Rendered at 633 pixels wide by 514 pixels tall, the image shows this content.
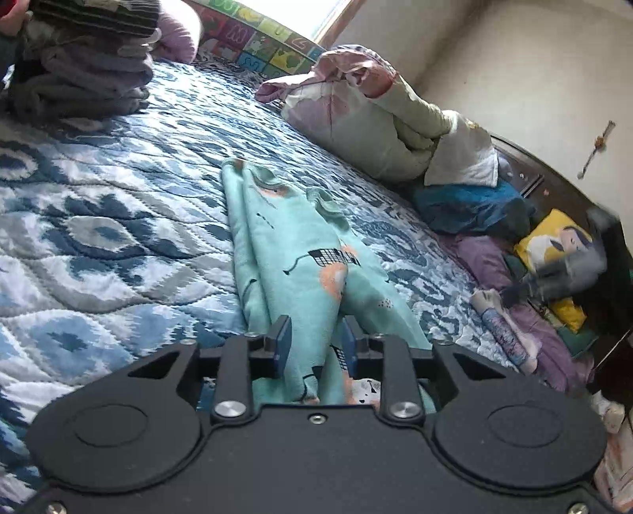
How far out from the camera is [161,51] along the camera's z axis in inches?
32.27

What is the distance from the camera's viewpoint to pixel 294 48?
139.0 centimetres

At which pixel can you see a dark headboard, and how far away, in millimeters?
(526, 174), 1064 millimeters

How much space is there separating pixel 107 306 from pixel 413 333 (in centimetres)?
25.4

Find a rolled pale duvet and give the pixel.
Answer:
[376,115]

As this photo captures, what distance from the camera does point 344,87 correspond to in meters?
0.88

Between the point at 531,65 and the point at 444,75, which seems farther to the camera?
the point at 444,75

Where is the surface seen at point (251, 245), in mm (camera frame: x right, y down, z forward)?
(-60, -8, 260)

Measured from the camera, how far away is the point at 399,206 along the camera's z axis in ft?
2.87

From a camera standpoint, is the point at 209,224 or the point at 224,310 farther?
the point at 209,224

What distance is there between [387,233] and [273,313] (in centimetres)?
44.5

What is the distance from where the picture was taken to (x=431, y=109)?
89.5cm

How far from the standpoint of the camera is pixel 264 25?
125.4cm

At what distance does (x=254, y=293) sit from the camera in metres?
0.21

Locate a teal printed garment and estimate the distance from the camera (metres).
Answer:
(293, 253), 0.257 metres

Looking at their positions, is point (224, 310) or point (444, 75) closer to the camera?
point (224, 310)

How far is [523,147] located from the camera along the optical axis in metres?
1.14

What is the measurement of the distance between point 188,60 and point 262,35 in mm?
616

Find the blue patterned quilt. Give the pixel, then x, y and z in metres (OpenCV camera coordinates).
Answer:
[99,222], at (-0.168, -0.025, 0.181)

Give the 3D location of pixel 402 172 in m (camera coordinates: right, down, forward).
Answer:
(0.300, -0.292, 0.992)
